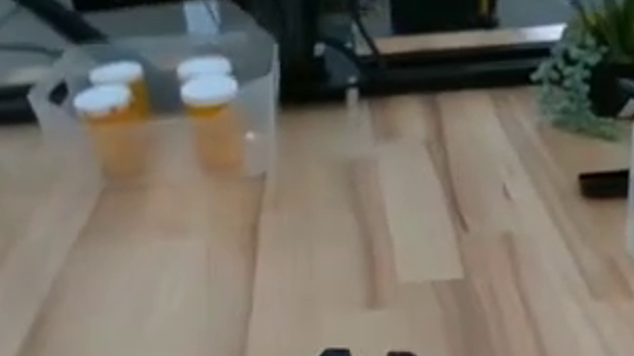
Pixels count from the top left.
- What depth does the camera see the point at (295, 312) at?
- Estimated at 40.9 cm.
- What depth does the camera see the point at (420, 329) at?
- Estimated at 38.7 cm.
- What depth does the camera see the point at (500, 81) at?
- Estimated at 69.6 cm.
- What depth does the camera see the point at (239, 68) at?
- Estimated at 65.5 cm.
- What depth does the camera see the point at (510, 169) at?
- Estimated at 54.9 cm.
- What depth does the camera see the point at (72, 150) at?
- Estimated at 55.9 cm.
